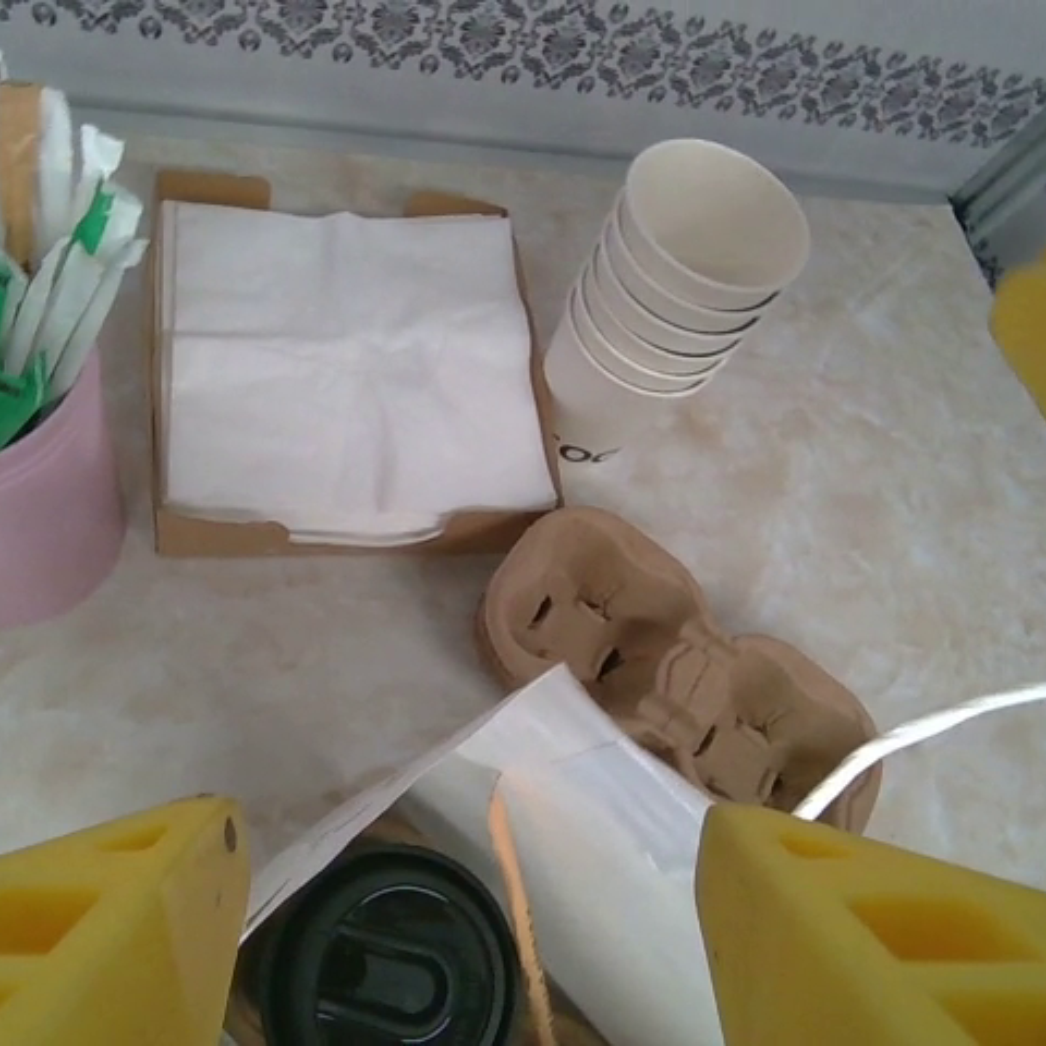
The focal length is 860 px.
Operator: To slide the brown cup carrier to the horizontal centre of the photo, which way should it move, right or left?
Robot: left
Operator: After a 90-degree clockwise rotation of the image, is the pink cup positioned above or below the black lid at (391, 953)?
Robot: above
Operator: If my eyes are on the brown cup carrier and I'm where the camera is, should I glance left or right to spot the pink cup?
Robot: left
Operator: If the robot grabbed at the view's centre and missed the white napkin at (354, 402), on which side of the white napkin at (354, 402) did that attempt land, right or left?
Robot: right
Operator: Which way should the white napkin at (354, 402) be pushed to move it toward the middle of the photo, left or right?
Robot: right
